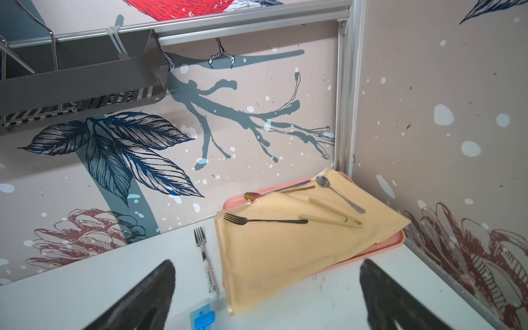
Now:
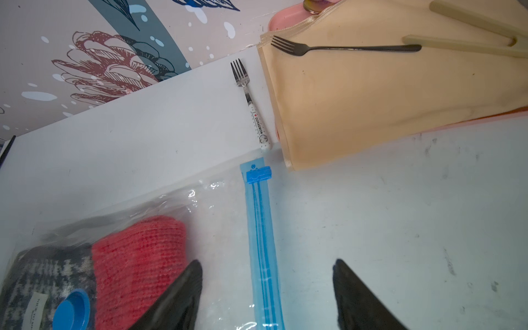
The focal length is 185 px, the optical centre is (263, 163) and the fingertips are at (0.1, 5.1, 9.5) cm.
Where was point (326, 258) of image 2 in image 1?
out of view
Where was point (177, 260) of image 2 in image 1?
out of view
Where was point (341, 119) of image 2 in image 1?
[267, 268]
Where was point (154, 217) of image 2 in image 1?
out of view
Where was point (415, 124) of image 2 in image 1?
[307, 268]
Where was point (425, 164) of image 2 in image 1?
[320, 297]
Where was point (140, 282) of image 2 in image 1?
out of view
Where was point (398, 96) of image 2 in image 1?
[299, 250]
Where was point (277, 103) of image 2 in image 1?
[225, 258]
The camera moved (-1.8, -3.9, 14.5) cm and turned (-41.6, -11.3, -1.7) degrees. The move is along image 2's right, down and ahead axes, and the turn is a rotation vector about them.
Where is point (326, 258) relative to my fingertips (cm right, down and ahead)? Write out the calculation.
Same point in image 1: out of view, so can't triangulate
Estimated depth ≈ 20.7 cm
Right of the camera ≈ 7.0 cm
Down from the camera ≈ 10.0 cm
From the fingertips = (right, down, depth) - fingertips = (7.0, 10.0, 20.7) - (0.1, 5.1, 9.5) = (6.9, 4.9, 11.2) cm
Between the fingers? no
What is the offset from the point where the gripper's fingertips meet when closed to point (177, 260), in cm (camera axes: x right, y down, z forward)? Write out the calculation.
Same point in image 1: out of view, so can't triangulate
Estimated depth ≈ 22.1 cm
Right of the camera ≈ -10.2 cm
Down from the camera ≈ 10.9 cm
From the fingertips = (right, down, depth) - fingertips = (-10.2, 10.9, 22.1) - (0.1, 5.1, 9.5) = (-10.3, 5.8, 12.6) cm
Between the fingers? no
